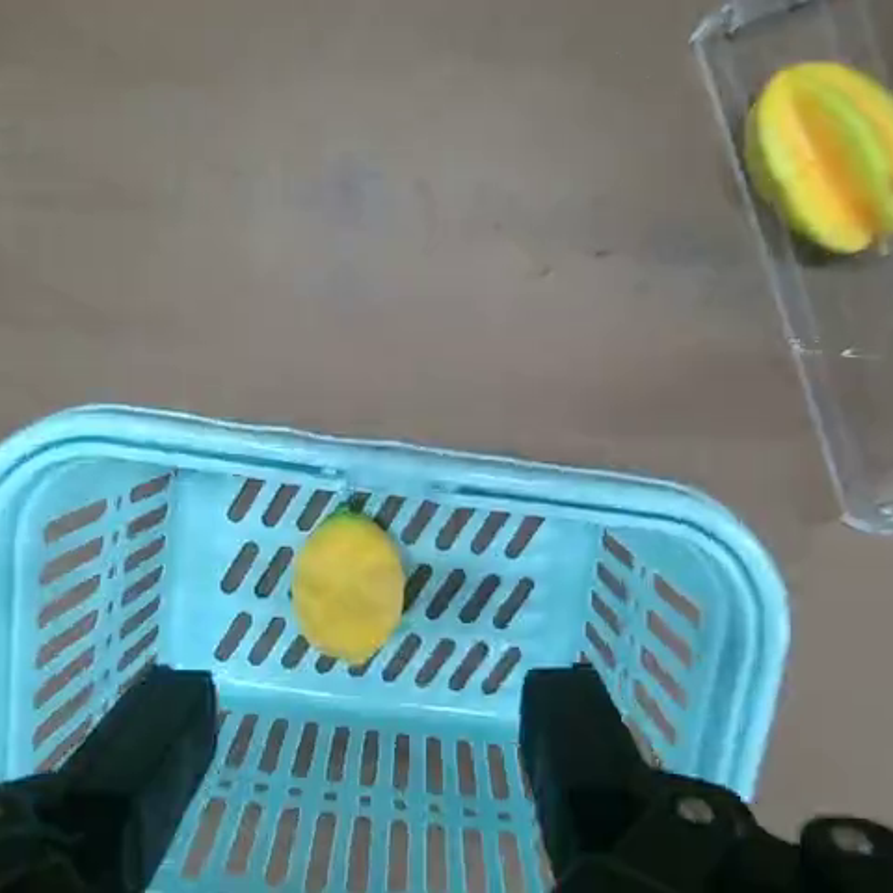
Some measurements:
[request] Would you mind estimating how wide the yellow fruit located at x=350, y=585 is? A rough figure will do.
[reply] 0.06 meters
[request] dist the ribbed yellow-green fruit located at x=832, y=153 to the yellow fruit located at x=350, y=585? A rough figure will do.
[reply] 0.34 meters
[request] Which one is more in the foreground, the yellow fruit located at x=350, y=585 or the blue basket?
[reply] the blue basket
